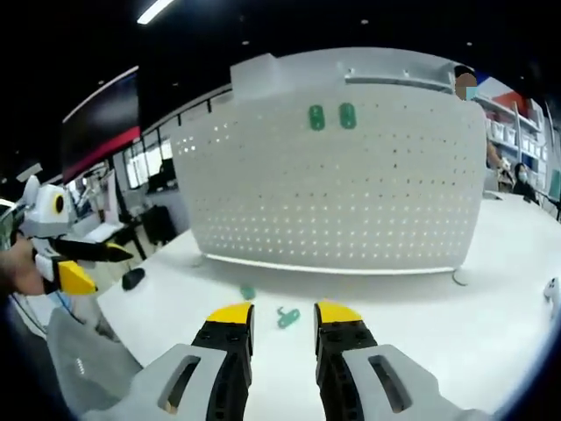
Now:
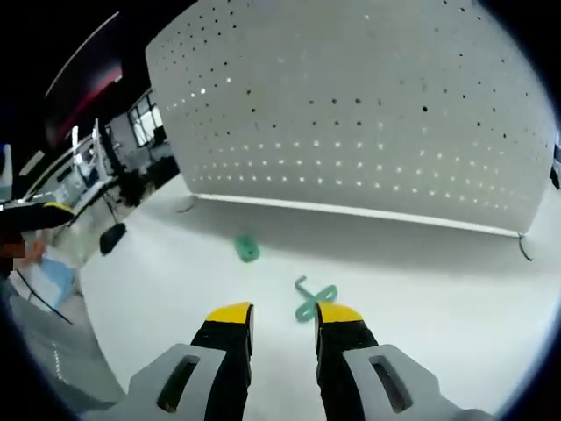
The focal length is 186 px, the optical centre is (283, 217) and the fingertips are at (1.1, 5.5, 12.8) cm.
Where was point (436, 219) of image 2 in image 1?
[389, 271]
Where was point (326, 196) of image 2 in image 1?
[306, 261]
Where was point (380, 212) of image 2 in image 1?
[348, 270]
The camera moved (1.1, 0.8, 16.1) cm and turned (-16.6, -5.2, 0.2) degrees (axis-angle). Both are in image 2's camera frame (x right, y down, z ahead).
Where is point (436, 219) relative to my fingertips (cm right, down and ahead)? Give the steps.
In image 1: (389, 271)
Lens distortion: too large to triangulate
Estimated depth: about 19.7 cm
Right of the camera: about 21.4 cm
Down from the camera: about 0.4 cm
Offset = (right, down, depth) - fingertips = (21.4, 0.4, 19.7) - (1.1, 5.5, 12.8) = (20.3, -5.1, 6.9) cm
Between the fingers? no
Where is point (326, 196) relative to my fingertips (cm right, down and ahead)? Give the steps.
In image 1: (306, 261)
Lens distortion: too large to triangulate
Estimated depth: about 25.4 cm
Right of the camera = (x - centre x) * depth / focal length = (326 - 283) * 25.4 / 186 = 5.9 cm
Down from the camera = (y - centre y) * depth / focal length = (196 - 217) * 25.4 / 186 = -2.9 cm
Offset = (right, down, depth) - fingertips = (5.9, -2.9, 25.4) - (1.1, 5.5, 12.8) = (4.8, -8.4, 12.6) cm
Between the fingers? no
